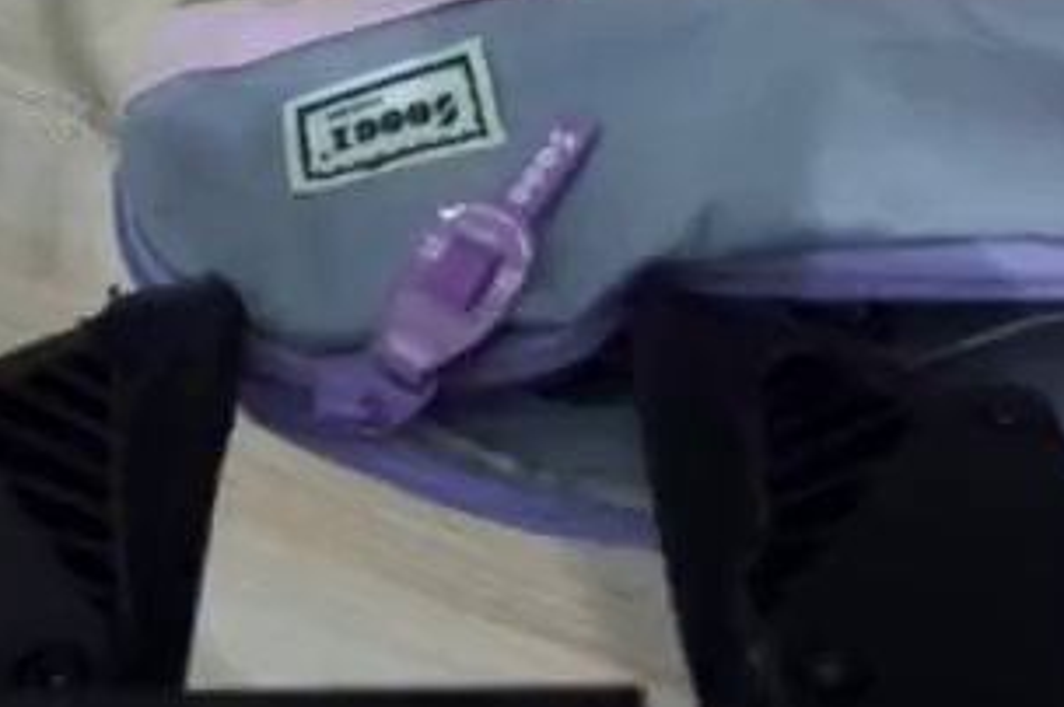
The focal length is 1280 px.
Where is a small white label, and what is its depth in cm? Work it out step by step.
Location: (397, 117)
Edges: (288, 143), (491, 91)
Size in pixels = sqrt((491 - 288)^2 + (143 - 91)^2) = 210 px
Actual size: about 3.9 cm
Distance = focal length * actual size / size in pixels = 1280 * 3.9 / 210 = 23.8 cm
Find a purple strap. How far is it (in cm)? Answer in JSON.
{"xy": [460, 288], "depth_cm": 19.9}
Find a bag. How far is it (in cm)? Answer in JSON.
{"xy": [964, 134], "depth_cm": 21.0}
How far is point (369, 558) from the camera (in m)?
0.330
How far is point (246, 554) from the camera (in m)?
0.330
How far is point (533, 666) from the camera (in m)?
0.341
